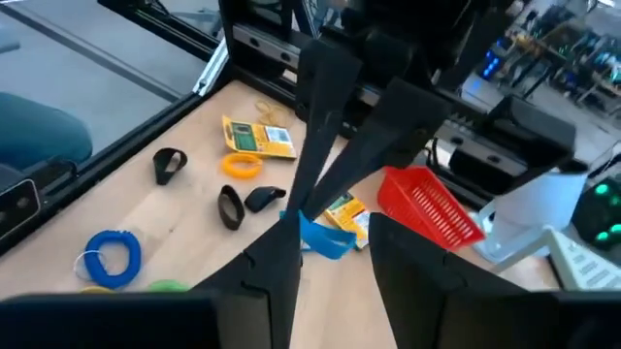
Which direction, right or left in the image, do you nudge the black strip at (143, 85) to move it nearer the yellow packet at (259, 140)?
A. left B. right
B. right
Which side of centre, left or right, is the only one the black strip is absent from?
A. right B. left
A. right
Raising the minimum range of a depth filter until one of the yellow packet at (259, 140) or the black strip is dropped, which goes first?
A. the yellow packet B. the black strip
A. the yellow packet
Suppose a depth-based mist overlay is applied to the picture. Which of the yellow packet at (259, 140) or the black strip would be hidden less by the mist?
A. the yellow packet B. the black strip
A. the yellow packet
